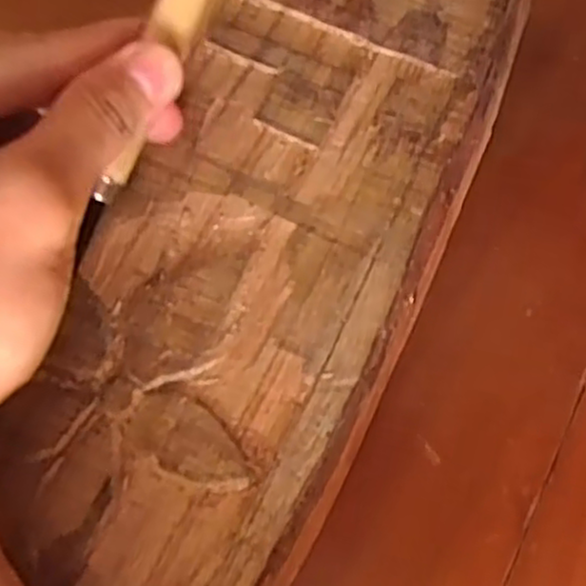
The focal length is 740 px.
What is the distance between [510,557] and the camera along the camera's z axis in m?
0.224

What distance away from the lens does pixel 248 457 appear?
0.201 metres

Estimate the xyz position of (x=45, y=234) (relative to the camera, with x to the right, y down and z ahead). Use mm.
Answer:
(-54, -13, 168)

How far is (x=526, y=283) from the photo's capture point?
249 mm

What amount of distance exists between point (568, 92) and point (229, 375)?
6.68 inches

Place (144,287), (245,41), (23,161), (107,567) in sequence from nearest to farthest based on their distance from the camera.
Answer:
(23,161)
(107,567)
(144,287)
(245,41)

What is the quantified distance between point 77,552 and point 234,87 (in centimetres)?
14.3

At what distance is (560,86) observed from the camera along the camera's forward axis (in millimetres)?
272

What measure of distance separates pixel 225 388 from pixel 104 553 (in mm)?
52

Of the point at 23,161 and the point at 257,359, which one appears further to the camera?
the point at 257,359

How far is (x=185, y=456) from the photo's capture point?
199 millimetres

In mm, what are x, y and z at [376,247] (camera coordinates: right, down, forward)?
(25, -13, 215)

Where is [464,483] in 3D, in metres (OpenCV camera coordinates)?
(0.055, 0.061, 0.231)

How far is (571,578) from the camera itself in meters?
0.220

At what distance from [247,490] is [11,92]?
11.8 centimetres

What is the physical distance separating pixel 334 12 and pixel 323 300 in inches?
3.87

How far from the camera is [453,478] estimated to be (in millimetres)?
232

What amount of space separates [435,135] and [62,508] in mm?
150

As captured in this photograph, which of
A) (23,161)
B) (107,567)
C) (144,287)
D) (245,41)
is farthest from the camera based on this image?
(245,41)

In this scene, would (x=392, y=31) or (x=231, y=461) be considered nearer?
(x=231, y=461)

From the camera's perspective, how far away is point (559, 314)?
0.246 m

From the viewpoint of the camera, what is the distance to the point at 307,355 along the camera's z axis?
20.6 centimetres

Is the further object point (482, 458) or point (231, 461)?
point (482, 458)
